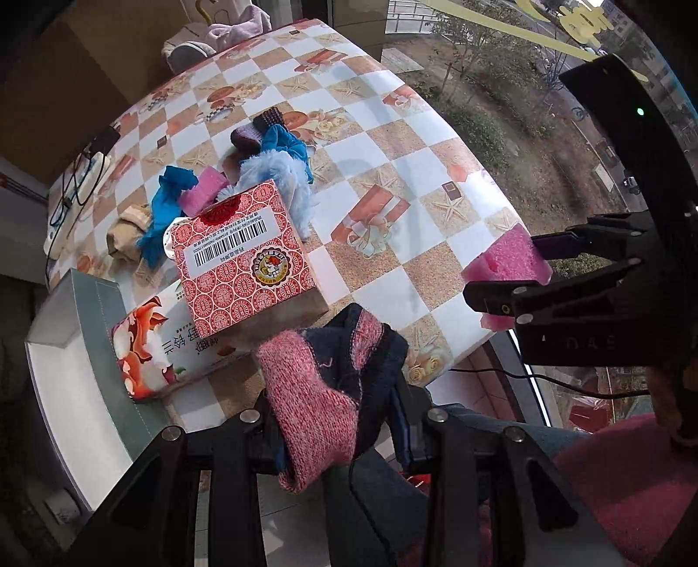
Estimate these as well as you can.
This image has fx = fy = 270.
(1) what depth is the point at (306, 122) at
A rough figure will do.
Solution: 13 inches
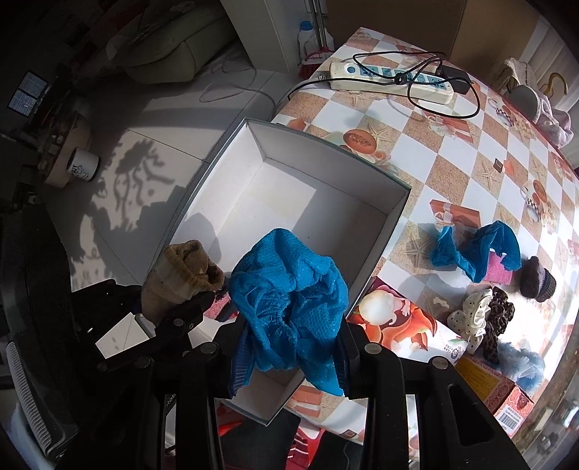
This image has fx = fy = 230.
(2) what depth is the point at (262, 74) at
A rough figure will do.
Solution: 43 inches
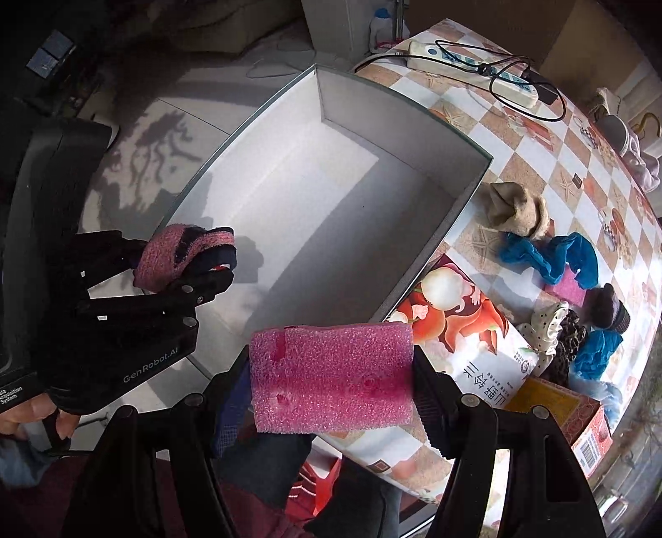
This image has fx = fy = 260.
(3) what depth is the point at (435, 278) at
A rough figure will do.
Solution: 8 inches
